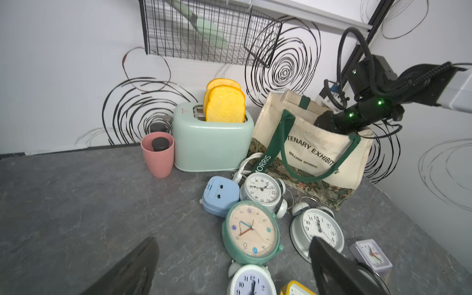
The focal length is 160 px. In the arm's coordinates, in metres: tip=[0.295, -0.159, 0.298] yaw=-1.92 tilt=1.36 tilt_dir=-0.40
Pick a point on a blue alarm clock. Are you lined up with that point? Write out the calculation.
Blue alarm clock: pixel (220, 197)
Going straight down, the gripper lands: below the picture
Offset right in the picture ≈ 0.019 m
Offset up in the picture ≈ 0.209 m
Picture right, in the arm's axes = (cos(yaw), sin(yaw)) = (cos(-1.92), sin(-1.92)) = (-0.342, -0.940)
Picture up, in the arm's axes = (-sin(yaw), cos(yaw)) = (0.940, -0.342)
Move = offset right · picture right + offset up · picture up = 0.019 · (-0.342, -0.940) + 0.209 · (0.940, -0.342) = (0.190, -0.089) m
Target = tip + move = (0.295, -0.159) + (0.190, -0.089) = (0.485, -0.248) m
Distance to move = √(0.190² + (-0.089)²) = 0.210 m
Lined up (within 0.02 m)? 0.210 ≥ 0.02, so no
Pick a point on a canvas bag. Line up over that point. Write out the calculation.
Canvas bag: pixel (327, 155)
Going straight down, the gripper lands: below the picture
Offset right in the picture ≈ 0.251 m
Offset up in the picture ≈ 0.254 m
Picture right, in the arm's axes = (cos(yaw), sin(yaw)) = (cos(-1.92), sin(-1.92)) = (-0.342, -0.940)
Picture up, in the arm's axes = (-sin(yaw), cos(yaw)) = (0.940, -0.342)
Move = offset right · picture right + offset up · picture up = 0.251 · (-0.342, -0.940) + 0.254 · (0.940, -0.342) = (0.153, -0.323) m
Target = tip + move = (0.295, -0.159) + (0.153, -0.323) = (0.448, -0.482) m
Distance to move = √(0.153² + (-0.323)²) = 0.357 m
Lined up before the move (within 0.02 m)? 0.357 ≥ 0.02, so no
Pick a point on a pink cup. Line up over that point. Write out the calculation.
Pink cup: pixel (159, 160)
Going straight down, the gripper lands: below the picture
Offset right in the picture ≈ -0.144 m
Offset up in the picture ≈ 0.263 m
Picture right, in the arm's axes = (cos(yaw), sin(yaw)) = (cos(-1.92), sin(-1.92)) = (-0.342, -0.940)
Picture up, in the arm's axes = (-sin(yaw), cos(yaw)) = (0.940, -0.342)
Move = offset right · picture right + offset up · picture up = -0.144 · (-0.342, -0.940) + 0.263 · (0.940, -0.342) = (0.296, 0.045) m
Target = tip + move = (0.295, -0.159) + (0.296, 0.045) = (0.591, -0.114) m
Distance to move = √(0.296² + 0.045²) = 0.299 m
Lined up before the move (within 0.02 m)? 0.299 ≥ 0.02, so no
